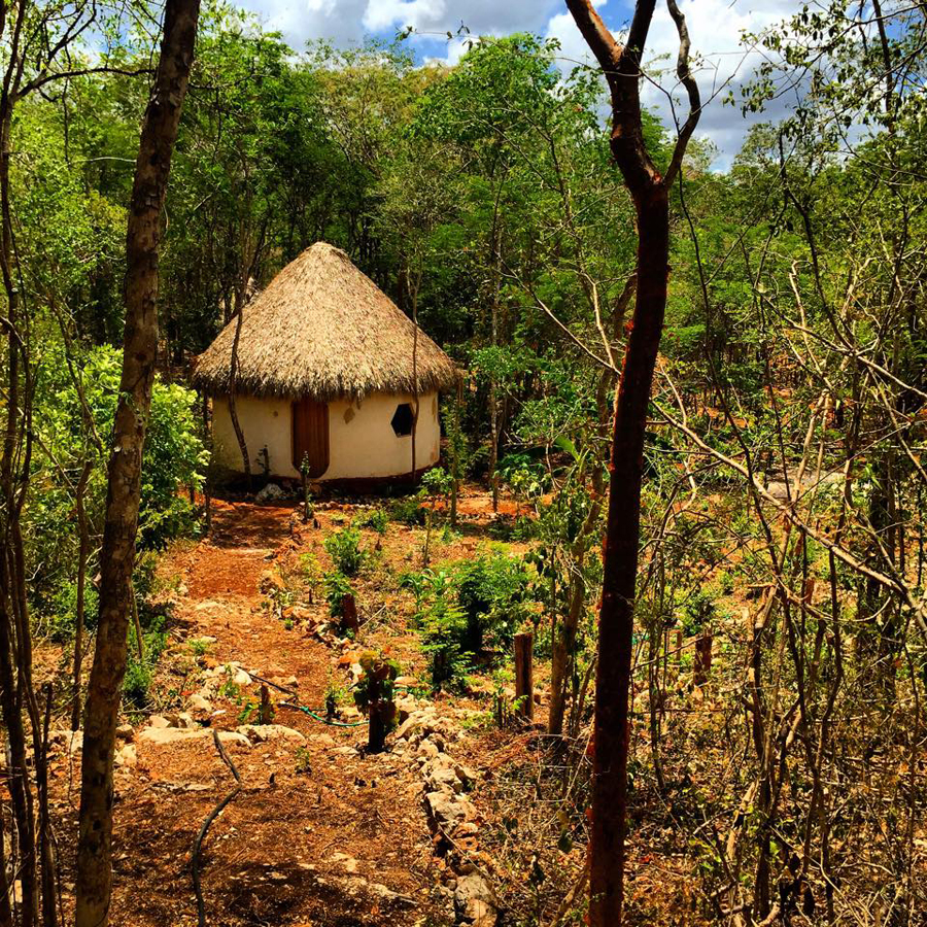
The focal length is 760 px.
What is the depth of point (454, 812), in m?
4.11
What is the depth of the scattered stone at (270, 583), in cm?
882.0
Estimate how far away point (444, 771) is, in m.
4.43
